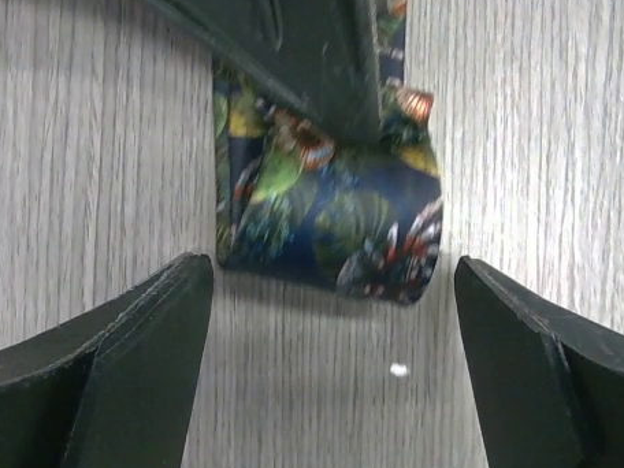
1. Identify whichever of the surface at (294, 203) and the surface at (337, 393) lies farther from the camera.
The surface at (337, 393).
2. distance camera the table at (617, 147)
Roughly 15.8 centimetres.
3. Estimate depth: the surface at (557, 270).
Roughly 15.9 centimetres.
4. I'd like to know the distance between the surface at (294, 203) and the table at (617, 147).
Roughly 10.6 centimetres.
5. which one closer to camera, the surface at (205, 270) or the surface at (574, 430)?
The surface at (574, 430).
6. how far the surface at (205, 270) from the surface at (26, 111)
Roughly 7.2 centimetres.
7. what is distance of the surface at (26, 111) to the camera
Roughly 15.9 centimetres.
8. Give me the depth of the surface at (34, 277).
Roughly 16.0 centimetres.
